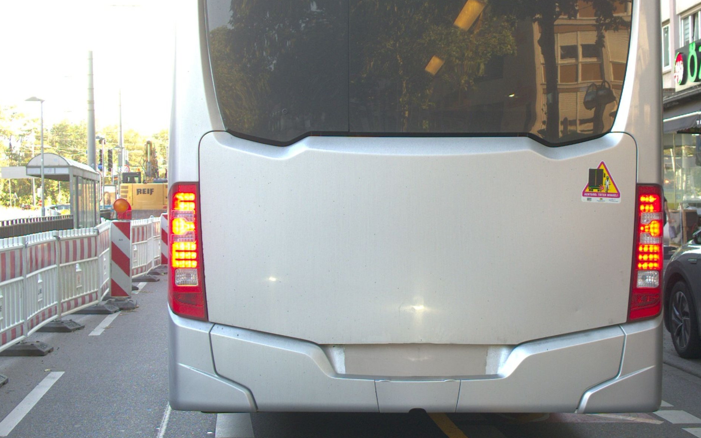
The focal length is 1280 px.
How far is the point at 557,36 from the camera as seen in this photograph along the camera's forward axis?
6.26 metres

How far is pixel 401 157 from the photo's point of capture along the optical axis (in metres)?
6.26

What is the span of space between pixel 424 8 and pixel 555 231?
1.26 meters

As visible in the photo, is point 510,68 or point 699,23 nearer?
point 510,68

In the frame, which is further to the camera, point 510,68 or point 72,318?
point 72,318

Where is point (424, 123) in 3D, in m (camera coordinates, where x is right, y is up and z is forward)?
(0.37, 0.46, 6.30)

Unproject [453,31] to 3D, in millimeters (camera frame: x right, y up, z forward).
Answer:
(501, 911, 6257)

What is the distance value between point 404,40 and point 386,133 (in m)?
0.45

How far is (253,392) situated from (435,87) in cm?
174

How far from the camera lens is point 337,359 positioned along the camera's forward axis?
631cm

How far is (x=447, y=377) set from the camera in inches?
246

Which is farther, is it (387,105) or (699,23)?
(699,23)

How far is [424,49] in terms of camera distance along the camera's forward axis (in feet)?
20.4

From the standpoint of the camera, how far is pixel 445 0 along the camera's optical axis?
6288 millimetres

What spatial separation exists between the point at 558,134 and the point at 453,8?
0.80 meters

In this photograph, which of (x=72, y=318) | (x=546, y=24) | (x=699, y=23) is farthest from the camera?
(x=699, y=23)

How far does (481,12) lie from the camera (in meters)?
6.28

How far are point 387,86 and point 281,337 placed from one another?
4.37ft

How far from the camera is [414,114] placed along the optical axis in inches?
247

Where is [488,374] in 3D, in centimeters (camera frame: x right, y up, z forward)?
(68, -76, 632)

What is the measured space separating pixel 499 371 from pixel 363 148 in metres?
1.27

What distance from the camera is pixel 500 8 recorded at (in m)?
6.32

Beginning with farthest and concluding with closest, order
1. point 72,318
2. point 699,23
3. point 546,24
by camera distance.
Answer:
point 699,23, point 72,318, point 546,24
